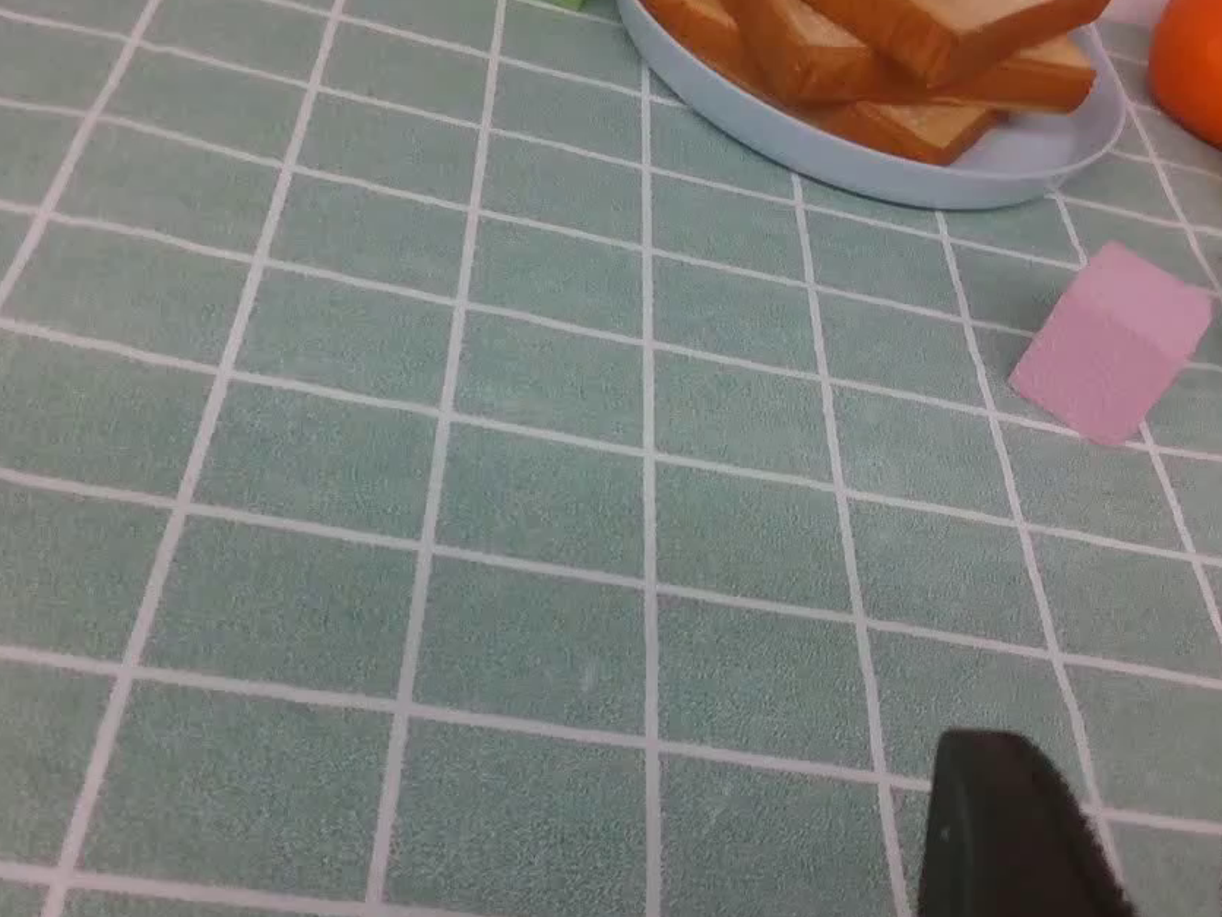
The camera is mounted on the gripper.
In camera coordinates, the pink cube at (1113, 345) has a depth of 0.35 metres.
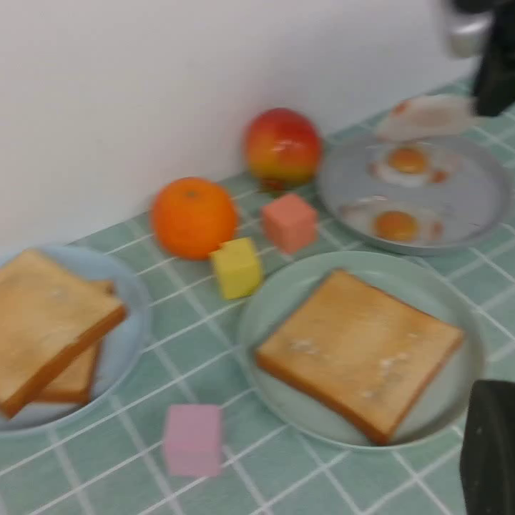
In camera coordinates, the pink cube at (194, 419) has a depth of 0.42 metres.
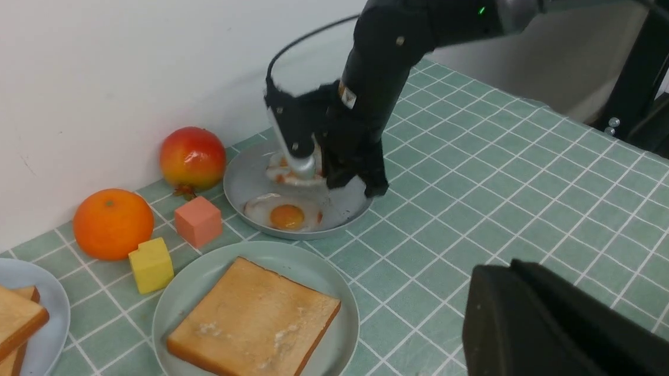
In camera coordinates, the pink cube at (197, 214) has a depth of 0.58 metres.
